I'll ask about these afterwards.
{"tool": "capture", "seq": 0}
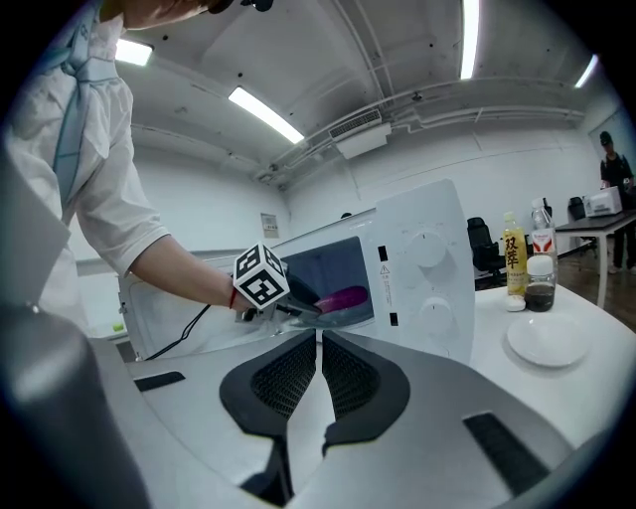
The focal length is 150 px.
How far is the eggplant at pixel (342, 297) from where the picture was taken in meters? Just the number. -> 0.316
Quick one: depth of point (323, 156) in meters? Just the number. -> 2.955
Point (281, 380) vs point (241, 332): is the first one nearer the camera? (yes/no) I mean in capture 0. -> Yes.
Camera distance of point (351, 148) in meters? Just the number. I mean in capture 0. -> 2.374
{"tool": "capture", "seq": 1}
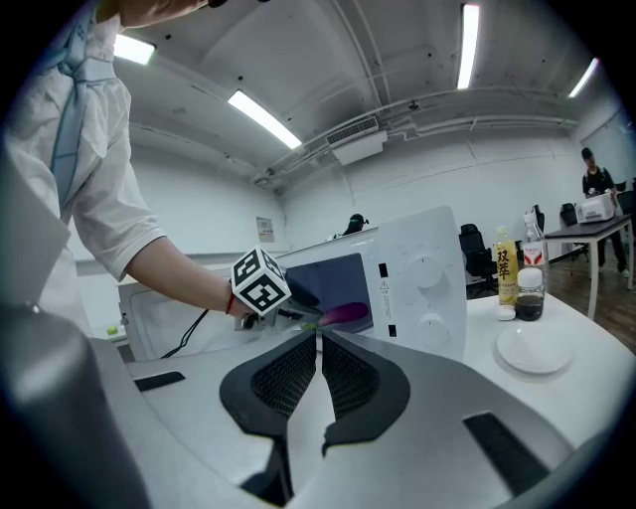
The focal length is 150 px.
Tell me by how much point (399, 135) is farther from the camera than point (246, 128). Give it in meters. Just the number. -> 0.307
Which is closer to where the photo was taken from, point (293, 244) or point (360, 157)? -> point (360, 157)
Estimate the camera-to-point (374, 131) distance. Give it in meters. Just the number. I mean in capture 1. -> 1.983
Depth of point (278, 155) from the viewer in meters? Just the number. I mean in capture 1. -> 2.662
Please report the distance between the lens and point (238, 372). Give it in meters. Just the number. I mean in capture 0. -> 0.054
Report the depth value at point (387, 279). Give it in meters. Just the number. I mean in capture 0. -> 0.206
